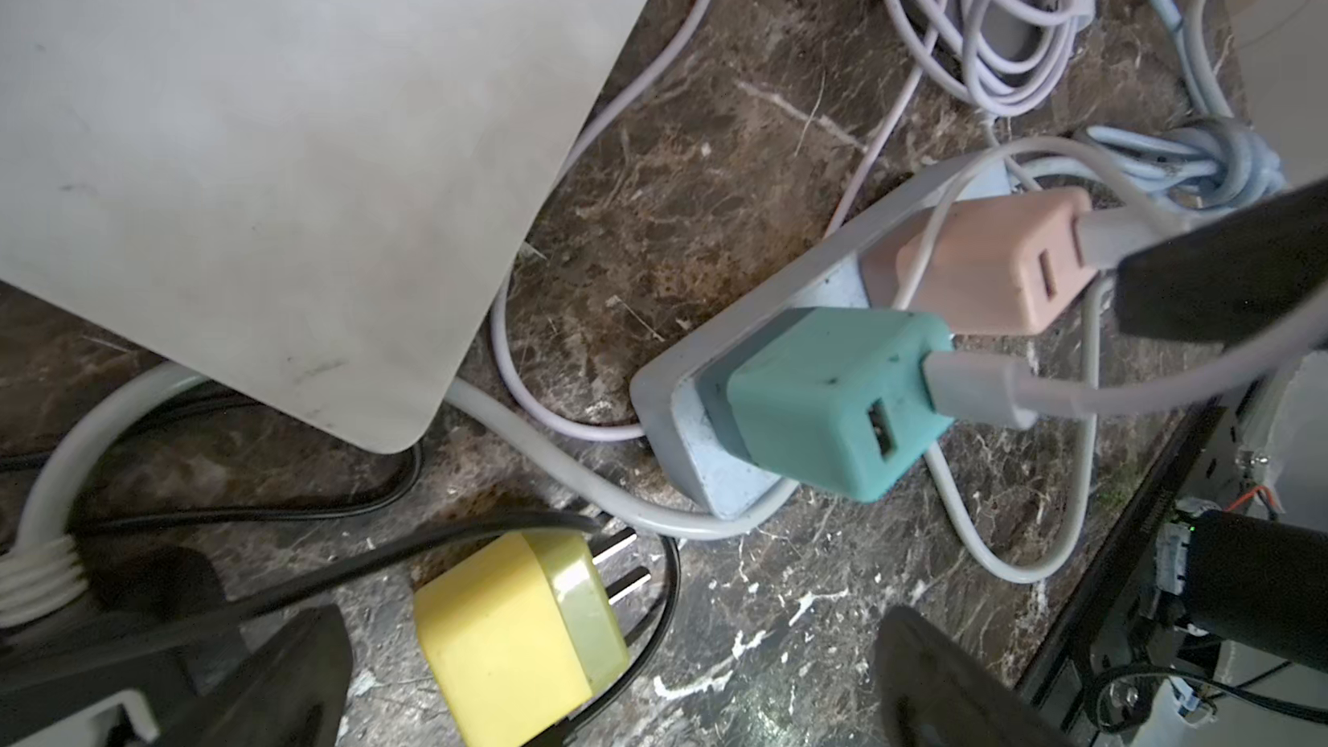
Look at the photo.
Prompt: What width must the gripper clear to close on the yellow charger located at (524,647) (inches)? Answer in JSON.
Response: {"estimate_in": 1.7}

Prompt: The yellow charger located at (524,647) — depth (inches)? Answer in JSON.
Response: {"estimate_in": 5.2}

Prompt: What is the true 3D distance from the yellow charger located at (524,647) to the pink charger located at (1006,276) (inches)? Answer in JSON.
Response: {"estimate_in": 5.9}

